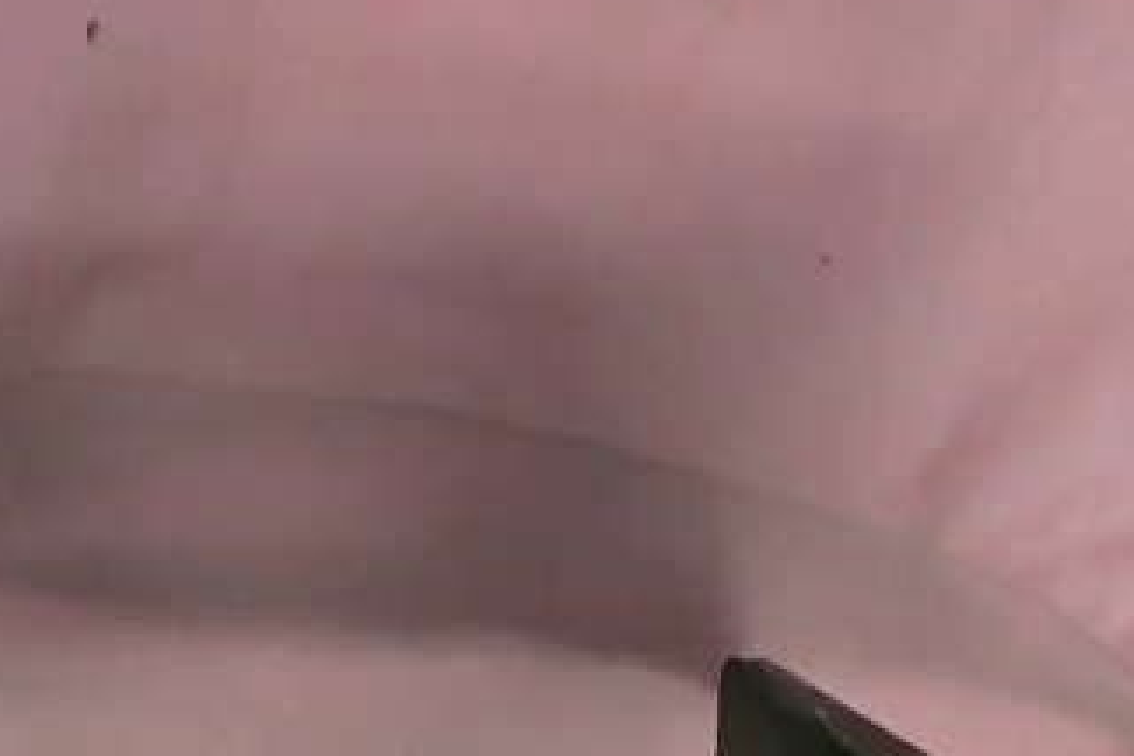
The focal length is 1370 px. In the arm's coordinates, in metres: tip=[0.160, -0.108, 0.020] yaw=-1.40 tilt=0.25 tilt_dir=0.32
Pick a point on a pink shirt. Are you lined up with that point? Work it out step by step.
Pink shirt: at (302, 194)
Where the gripper would land: (320, 624)
Error right in the image ≈ -0.001 m
Error up in the image ≈ 0.053 m
Image right, in the arm's axes = (cos(yaw), sin(yaw)) = (cos(-1.40), sin(-1.40)) = (0.170, -0.985)
Image up, in the arm's axes = (-sin(yaw), cos(yaw)) = (0.985, 0.170)
Move = error right × image right + error up × image up = -0.001 × (0.170, -0.985) + 0.053 × (0.985, 0.170) = (0.052, 0.010) m
Target = tip + move = (0.160, -0.108) + (0.052, 0.010) = (0.212, -0.098) m
Length of the move = √(0.052² + 0.010²) = 0.053 m
Lined up (within 0.02 m)? 0.053 ≥ 0.02, so no
